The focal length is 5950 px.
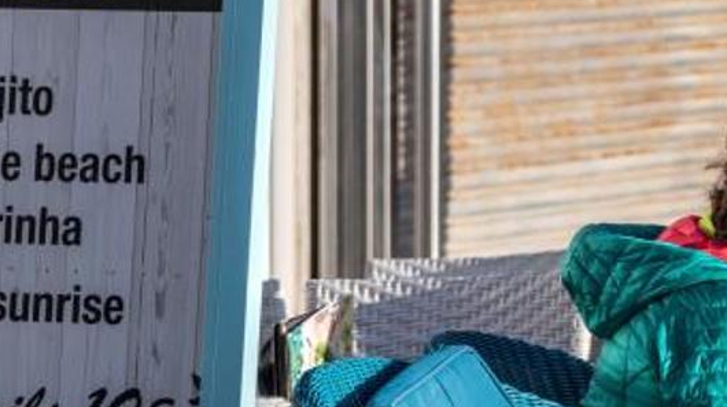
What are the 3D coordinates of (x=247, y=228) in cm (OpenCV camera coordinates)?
(-16, 3, 824)

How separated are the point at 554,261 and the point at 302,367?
2831 millimetres

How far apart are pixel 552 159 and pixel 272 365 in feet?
26.6

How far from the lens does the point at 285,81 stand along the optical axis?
15.6 meters

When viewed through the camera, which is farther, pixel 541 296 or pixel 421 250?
pixel 421 250

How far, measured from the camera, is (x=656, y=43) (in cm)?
2061

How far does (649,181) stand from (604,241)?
11478mm

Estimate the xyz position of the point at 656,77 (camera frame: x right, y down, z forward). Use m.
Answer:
(1.02, -0.44, 20.67)

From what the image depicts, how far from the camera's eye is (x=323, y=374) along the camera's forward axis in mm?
8478

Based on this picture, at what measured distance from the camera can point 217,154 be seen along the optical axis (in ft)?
27.3

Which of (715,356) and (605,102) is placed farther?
(605,102)

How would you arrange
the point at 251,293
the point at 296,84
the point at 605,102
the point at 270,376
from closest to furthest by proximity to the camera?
the point at 251,293
the point at 270,376
the point at 296,84
the point at 605,102

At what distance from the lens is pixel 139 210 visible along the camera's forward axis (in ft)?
27.6

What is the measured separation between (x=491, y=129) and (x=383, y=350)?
5.33 metres

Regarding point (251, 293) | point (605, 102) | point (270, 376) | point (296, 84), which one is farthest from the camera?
point (605, 102)

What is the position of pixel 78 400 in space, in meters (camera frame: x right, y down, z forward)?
(-0.40, 0.28, 8.46)

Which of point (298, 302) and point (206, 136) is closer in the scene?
point (206, 136)

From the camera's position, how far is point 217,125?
832 centimetres

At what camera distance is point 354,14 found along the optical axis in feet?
55.8

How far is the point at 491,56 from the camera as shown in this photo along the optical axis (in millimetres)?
18638

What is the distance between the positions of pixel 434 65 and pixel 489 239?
3.86ft

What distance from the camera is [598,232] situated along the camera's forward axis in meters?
9.45

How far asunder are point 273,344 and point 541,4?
25.8 ft
